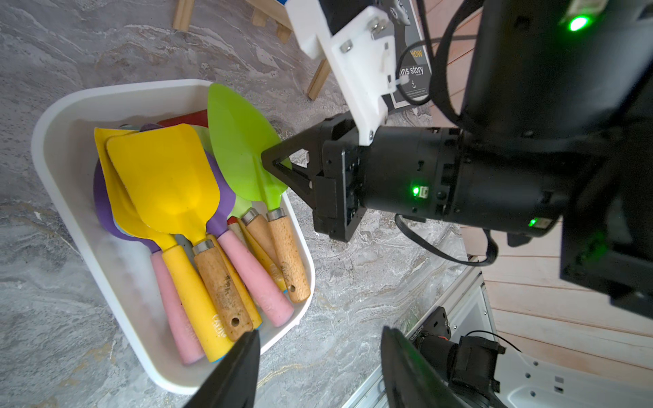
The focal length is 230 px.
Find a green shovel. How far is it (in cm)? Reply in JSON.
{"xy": [240, 141], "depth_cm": 19.1}
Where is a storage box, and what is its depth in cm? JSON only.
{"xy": [49, 152], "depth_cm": 15.7}
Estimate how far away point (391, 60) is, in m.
0.147
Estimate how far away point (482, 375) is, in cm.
33.4
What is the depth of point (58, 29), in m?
0.208
